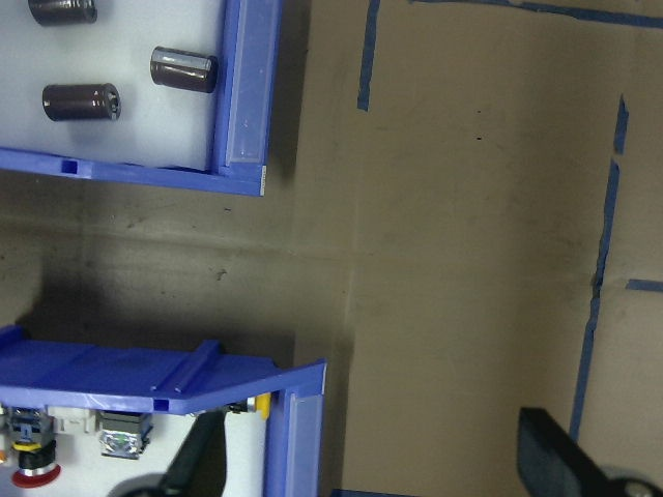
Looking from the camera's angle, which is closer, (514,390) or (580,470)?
(580,470)

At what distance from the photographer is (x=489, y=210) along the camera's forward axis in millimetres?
441

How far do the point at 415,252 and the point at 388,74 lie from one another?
163 millimetres

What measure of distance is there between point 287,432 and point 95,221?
0.259 m

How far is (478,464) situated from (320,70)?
40.3 centimetres

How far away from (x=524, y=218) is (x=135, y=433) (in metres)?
0.386

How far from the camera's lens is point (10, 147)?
0.417m

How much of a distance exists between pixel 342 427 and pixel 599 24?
0.438m

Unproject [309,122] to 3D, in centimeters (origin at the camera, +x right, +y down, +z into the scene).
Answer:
(-2.4, -11.3, 43.3)

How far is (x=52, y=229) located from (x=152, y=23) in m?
0.208

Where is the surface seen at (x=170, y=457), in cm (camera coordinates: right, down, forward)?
(-15.8, 20.0, 45.7)

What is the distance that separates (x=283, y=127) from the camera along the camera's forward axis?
1.421 ft

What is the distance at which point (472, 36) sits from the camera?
424mm

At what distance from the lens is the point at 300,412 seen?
15.02 inches

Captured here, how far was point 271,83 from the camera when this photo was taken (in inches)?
14.40

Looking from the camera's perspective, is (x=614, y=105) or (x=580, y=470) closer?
(x=580, y=470)

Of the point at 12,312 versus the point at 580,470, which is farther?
the point at 12,312

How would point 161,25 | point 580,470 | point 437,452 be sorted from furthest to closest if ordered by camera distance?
point 437,452, point 161,25, point 580,470

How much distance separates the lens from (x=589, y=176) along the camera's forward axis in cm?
43.7

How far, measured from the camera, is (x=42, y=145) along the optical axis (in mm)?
419

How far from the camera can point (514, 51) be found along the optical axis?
42.5 cm

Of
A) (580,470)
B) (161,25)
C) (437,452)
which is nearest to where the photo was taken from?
(580,470)

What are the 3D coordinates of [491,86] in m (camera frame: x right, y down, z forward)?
(0.139, -0.144, 0.428)
